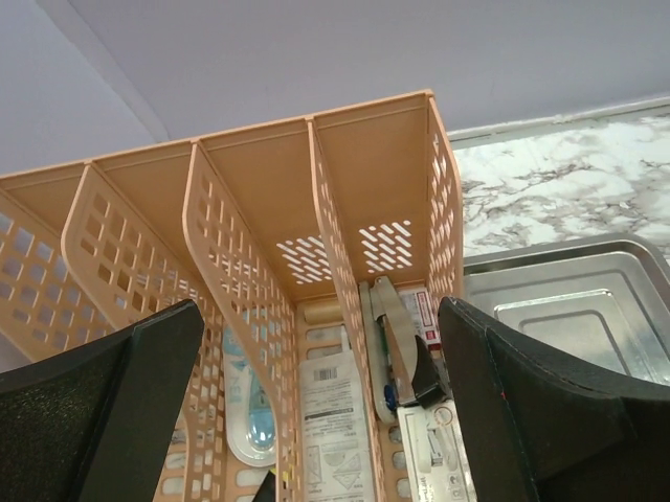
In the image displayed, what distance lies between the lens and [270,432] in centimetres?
40.4

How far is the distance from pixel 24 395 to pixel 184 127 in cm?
58.4

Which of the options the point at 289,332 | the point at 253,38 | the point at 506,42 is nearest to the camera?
the point at 289,332

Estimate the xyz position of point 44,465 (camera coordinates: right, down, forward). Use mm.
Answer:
(-51, 36, 70)

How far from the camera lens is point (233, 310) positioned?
300mm

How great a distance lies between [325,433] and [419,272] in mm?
194

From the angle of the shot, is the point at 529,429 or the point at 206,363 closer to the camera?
the point at 529,429

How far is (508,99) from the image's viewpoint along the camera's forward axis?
586 mm

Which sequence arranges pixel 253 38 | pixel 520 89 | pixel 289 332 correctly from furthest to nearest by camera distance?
pixel 520 89
pixel 253 38
pixel 289 332

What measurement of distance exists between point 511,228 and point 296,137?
1.122 feet

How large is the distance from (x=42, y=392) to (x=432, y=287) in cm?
37.1

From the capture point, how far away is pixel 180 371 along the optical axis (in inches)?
5.08

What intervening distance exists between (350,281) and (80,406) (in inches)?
11.78

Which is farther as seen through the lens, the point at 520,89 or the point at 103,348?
the point at 520,89

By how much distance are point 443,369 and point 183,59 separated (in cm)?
46.8

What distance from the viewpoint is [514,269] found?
19.09 inches

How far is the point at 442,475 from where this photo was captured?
1.151 ft

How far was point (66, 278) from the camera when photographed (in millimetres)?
347

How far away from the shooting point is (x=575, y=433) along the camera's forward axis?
0.213 ft

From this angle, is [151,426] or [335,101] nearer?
[151,426]

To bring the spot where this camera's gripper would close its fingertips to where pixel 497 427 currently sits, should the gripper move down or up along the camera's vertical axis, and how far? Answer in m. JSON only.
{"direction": "down", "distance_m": 0.022}

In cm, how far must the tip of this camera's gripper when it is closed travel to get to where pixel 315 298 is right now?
34.0

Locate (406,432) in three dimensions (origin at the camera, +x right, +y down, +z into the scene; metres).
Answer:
(0.062, 0.162, 0.376)

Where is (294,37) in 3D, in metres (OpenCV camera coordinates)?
(-0.053, -0.263, 0.488)

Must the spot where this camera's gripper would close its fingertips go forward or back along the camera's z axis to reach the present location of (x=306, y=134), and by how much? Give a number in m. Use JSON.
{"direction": "forward", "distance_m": 0.136}

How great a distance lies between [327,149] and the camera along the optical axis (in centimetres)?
29.9

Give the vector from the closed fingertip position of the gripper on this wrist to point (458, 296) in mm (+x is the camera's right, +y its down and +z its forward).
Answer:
(91, 10, 139)
